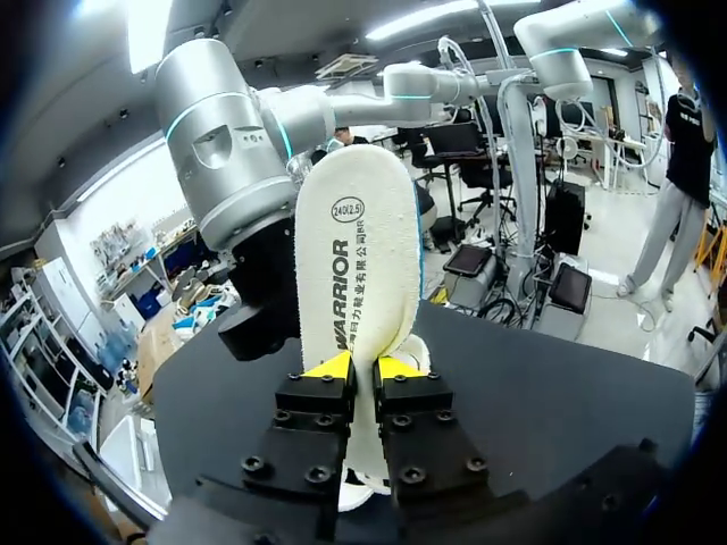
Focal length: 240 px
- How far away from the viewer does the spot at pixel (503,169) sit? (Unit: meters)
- 1.925 m.
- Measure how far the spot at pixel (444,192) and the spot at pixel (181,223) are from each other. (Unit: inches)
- 182.9 in.
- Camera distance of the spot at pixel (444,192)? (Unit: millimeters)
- 3153 mm.
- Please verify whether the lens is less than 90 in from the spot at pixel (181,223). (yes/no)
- No.
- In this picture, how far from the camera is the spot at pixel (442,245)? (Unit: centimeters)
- 205.1 cm.
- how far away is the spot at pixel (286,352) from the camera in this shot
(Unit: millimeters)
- 455 mm.
